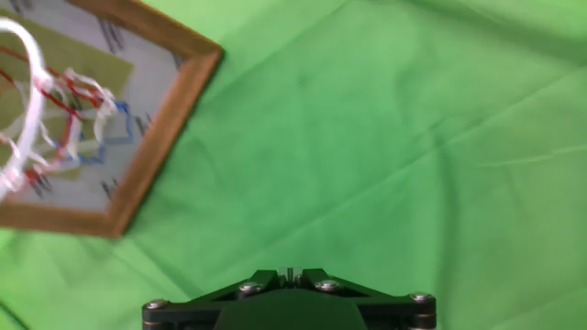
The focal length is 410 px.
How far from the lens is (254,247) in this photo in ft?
1.489

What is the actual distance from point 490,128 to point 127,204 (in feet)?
1.301

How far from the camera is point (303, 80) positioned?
17.16 inches

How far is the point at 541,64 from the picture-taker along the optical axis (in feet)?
1.250

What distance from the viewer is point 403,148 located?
16.23 inches

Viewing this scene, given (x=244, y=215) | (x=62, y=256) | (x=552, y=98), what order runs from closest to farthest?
1. (x=552, y=98)
2. (x=244, y=215)
3. (x=62, y=256)

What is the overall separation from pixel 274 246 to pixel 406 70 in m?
0.228

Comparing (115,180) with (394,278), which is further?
(115,180)

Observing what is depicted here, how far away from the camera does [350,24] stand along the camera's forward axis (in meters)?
0.422

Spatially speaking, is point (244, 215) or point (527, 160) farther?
point (244, 215)

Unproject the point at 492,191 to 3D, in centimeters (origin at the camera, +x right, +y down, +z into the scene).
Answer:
(18.5, 2.8, 39.4)

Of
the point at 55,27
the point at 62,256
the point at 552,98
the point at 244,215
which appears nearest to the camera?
the point at 55,27

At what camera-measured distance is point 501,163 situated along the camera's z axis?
0.392m

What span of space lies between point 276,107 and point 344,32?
0.104m

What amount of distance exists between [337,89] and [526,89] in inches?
6.94

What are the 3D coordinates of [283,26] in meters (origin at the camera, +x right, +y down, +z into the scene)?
(-0.013, -0.143, 0.439)

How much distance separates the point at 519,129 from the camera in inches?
15.24

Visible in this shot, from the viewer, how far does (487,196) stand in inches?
15.57

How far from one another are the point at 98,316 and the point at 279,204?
0.267 m

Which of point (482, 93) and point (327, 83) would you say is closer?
point (482, 93)

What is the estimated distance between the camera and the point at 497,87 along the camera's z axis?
39.1cm

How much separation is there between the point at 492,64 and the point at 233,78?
0.262 meters

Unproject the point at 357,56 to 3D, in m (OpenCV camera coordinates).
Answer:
(0.062, -0.107, 0.422)
